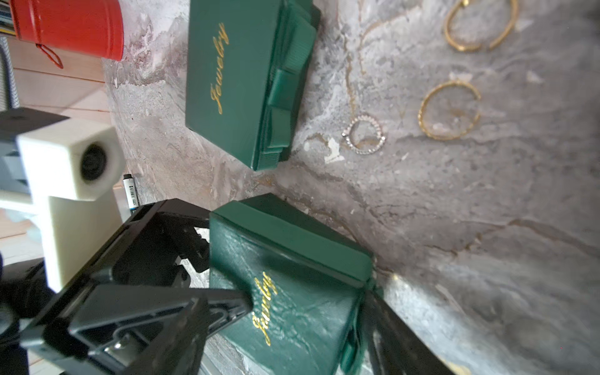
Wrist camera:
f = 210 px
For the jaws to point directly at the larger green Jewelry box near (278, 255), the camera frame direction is up.
